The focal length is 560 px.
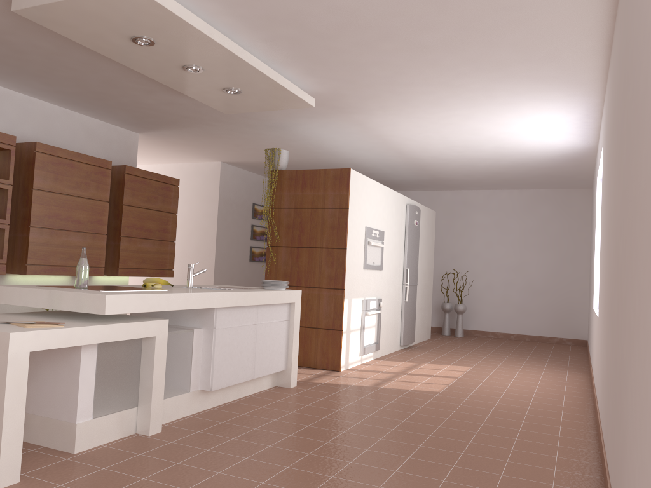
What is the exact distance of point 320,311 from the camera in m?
5.61

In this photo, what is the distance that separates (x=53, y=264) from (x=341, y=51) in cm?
335

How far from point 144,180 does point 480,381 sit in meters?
4.16

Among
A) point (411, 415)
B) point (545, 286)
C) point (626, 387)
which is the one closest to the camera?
point (626, 387)

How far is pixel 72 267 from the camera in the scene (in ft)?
17.9

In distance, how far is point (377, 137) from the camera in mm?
6331

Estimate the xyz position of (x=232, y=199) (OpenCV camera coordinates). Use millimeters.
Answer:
(-1421, -674, 8599)

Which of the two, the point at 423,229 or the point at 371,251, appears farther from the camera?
the point at 423,229

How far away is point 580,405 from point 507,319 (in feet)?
16.2

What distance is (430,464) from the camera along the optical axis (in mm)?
2912

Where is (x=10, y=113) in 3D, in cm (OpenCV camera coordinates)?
(-292, -121, 523)

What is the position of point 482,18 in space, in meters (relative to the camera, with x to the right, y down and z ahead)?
(0.92, -1.32, 3.30)

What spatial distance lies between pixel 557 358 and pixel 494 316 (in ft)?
7.29

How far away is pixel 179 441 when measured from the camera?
308cm

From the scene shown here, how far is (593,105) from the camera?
15.7 ft

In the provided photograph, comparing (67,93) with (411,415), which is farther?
(67,93)

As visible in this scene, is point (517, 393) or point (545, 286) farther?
point (545, 286)

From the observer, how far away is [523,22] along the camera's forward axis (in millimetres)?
3333

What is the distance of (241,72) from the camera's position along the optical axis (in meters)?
4.04

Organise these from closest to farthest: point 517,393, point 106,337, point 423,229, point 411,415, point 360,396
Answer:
1. point 106,337
2. point 411,415
3. point 360,396
4. point 517,393
5. point 423,229

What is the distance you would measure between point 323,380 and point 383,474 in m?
2.28

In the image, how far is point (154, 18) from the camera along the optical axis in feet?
10.6

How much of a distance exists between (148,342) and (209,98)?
233 centimetres
